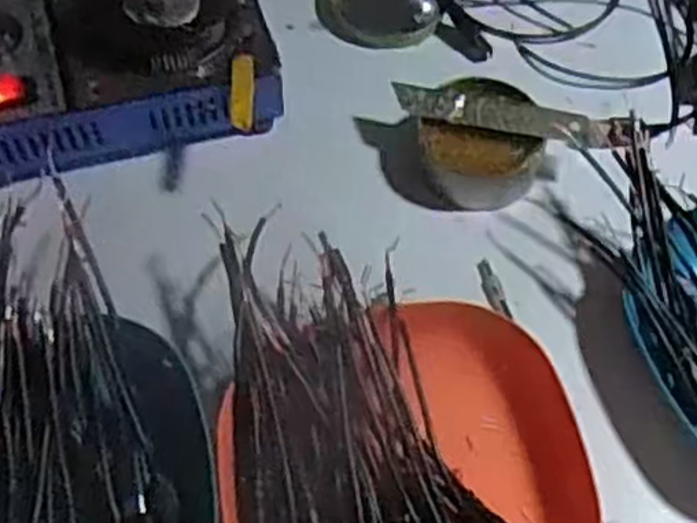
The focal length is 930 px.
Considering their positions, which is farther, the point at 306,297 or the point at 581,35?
the point at 581,35

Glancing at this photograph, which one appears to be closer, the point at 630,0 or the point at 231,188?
the point at 231,188

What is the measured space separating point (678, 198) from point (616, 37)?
14.5 cm

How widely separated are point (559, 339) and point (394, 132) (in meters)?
0.14

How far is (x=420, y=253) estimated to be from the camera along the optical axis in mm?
437

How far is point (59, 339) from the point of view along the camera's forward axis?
0.39 metres

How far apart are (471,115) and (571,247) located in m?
0.08

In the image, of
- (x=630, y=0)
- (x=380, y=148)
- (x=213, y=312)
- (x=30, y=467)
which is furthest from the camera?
(x=630, y=0)

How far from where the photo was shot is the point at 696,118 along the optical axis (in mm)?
483

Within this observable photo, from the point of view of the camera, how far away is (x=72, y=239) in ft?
1.29

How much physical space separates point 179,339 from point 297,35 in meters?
0.19

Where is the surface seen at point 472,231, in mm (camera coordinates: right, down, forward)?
(60, -15, 447)

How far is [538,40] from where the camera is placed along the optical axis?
515 mm

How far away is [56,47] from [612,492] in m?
0.32

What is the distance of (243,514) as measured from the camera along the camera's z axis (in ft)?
1.17

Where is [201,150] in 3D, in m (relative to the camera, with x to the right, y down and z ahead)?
(-0.072, -0.055, 0.472)

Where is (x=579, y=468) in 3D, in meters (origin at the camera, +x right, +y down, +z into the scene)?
(0.090, 0.081, 0.356)

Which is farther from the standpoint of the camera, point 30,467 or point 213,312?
point 213,312

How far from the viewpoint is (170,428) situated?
379mm

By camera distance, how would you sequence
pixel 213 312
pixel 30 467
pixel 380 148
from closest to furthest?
1. pixel 30 467
2. pixel 213 312
3. pixel 380 148

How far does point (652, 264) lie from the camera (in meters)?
0.41

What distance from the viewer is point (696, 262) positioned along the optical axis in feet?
1.34

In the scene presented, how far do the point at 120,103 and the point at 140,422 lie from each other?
0.15 m
